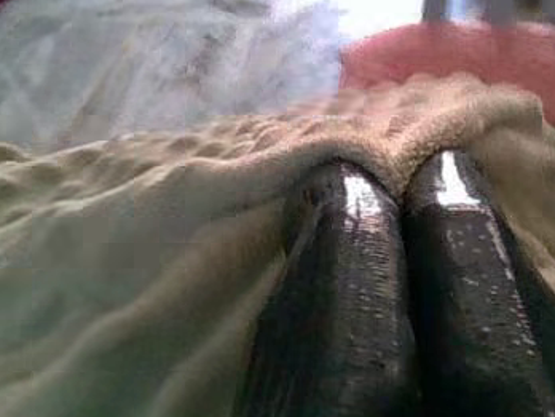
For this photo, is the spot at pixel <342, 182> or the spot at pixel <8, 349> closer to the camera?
The spot at pixel <342, 182>
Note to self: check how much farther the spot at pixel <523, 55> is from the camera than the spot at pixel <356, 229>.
712mm
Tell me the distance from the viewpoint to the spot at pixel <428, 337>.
65mm
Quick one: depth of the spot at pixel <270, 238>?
105mm
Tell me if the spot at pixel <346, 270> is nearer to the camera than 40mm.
No
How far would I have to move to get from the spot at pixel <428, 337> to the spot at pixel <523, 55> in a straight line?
804mm
